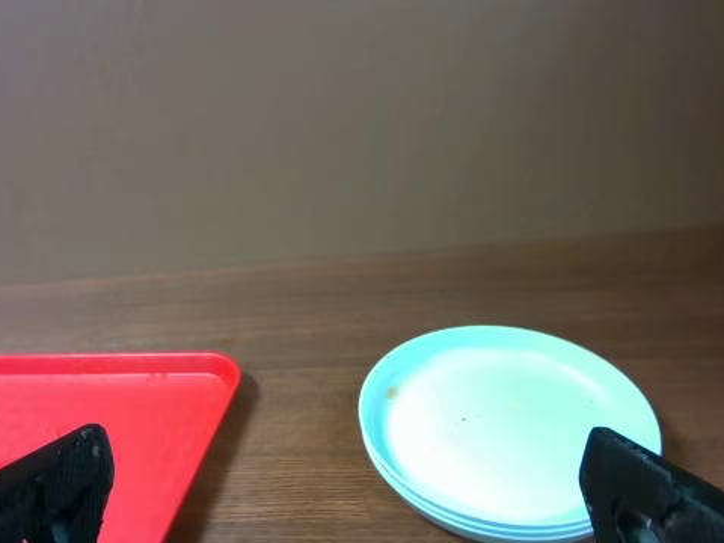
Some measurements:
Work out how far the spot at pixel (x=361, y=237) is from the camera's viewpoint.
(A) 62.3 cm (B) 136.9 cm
(A) 62.3 cm
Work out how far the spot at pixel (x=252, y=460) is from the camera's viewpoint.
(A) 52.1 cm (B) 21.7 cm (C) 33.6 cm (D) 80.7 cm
(C) 33.6 cm
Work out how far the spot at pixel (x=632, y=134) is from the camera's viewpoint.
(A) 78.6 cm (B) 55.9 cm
(B) 55.9 cm
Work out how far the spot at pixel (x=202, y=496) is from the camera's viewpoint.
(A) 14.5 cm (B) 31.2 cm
(B) 31.2 cm
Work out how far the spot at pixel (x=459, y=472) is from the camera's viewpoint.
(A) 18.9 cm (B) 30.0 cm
(B) 30.0 cm
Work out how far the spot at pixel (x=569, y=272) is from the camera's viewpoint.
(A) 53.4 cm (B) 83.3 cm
(A) 53.4 cm
